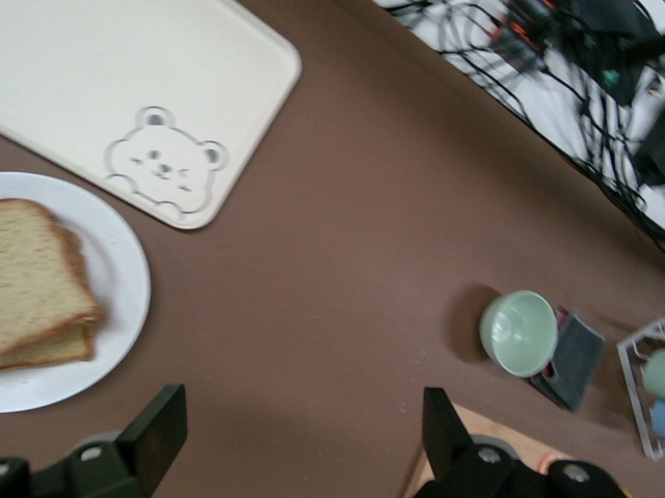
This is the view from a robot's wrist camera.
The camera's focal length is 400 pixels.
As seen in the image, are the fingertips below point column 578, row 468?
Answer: No.
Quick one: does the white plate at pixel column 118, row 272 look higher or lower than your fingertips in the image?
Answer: The white plate at pixel column 118, row 272 is higher in the image.
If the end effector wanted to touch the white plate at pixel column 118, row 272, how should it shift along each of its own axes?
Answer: The white plate at pixel column 118, row 272 is 214 millimeters left, 7 millimeters up and 261 millimeters forward.
